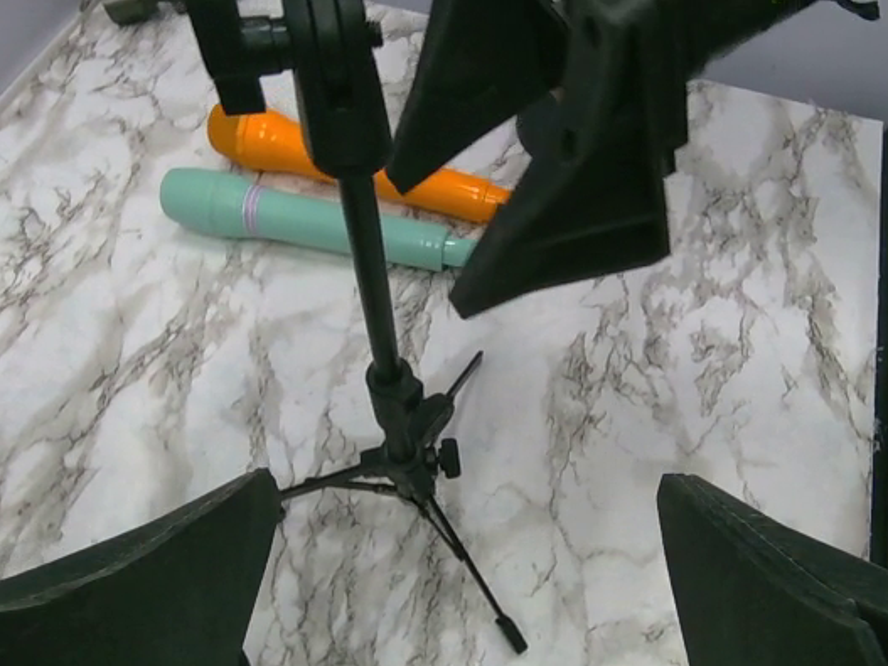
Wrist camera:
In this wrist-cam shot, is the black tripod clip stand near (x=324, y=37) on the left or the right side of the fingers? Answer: Left.
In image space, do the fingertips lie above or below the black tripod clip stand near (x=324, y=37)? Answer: Below.
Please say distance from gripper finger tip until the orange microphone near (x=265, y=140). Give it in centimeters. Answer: 42.5 centimetres.
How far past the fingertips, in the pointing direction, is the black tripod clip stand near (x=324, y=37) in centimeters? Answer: 6.4 centimetres.
